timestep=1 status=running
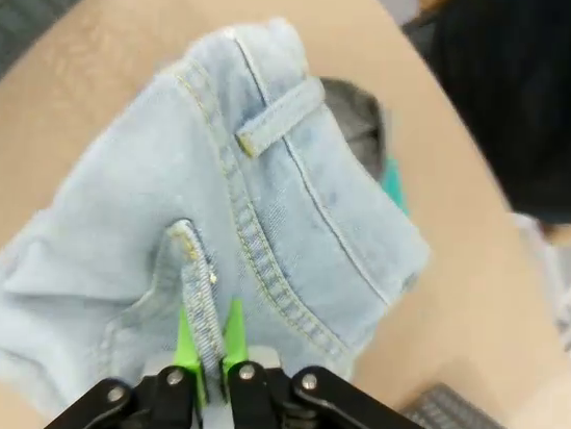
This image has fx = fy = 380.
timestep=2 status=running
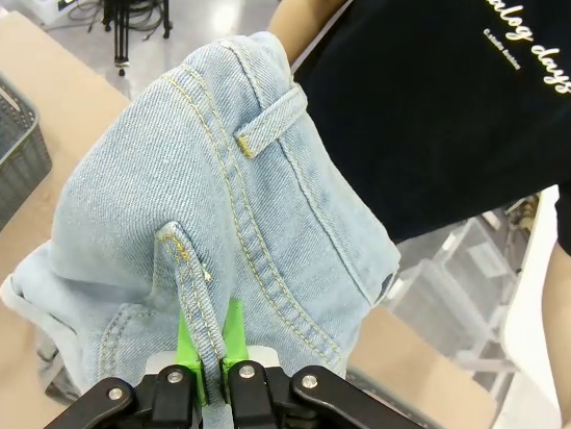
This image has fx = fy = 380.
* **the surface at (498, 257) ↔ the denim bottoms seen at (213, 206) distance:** 1.859 metres
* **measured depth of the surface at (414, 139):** 0.403 metres
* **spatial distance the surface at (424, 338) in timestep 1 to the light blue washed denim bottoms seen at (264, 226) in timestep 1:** 0.223 metres
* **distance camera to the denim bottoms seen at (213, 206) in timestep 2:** 0.127 metres
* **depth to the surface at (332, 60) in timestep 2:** 0.437 metres
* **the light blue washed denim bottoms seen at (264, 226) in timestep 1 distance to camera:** 0.148 metres
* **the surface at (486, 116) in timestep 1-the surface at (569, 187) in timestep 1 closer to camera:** The surface at (569, 187) in timestep 1
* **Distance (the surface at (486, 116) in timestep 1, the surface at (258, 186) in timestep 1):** 0.309 metres
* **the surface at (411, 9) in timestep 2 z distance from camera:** 0.323 metres
